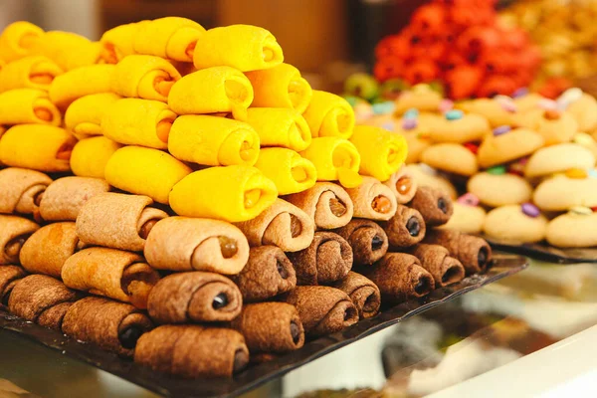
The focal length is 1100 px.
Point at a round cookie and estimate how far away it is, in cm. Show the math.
Position in the image: (507, 146)
Edge pixels: (477, 156), (542, 136)
Span in the image = √((542 − 477)² + (156 − 136)²) = 68 px
True span ≈ 5.4 cm
Depth = focal length × true span / span in the image = 1100 × 5.4 / 68 = 87.4 cm
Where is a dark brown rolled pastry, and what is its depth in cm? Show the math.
Position in the image: (192, 351)
Edge pixels: (135, 349), (248, 353)
Span in the image = √((248 − 135)² + (353 − 349)²) = 113 px
True span ≈ 5.8 cm
Depth = focal length × true span / span in the image = 1100 × 5.8 / 113 = 56.5 cm
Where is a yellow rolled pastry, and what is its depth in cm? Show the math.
Position in the image: (224, 193)
Edge pixels: (170, 197), (277, 191)
Span in the image = √((277 − 170)² + (197 − 191)²) = 107 px
True span ≈ 5.9 cm
Depth = focal length × true span / span in the image = 1100 × 5.9 / 107 = 60.7 cm
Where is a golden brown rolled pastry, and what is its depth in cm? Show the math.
Position in the image: (196, 246)
Edge pixels: (145, 242), (248, 250)
Span in the image = √((248 − 145)² + (250 − 242)²) = 103 px
True span ≈ 5.6 cm
Depth = focal length × true span / span in the image = 1100 × 5.6 / 103 = 59.8 cm
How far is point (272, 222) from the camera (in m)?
0.632
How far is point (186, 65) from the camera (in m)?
0.702
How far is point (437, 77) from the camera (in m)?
1.130
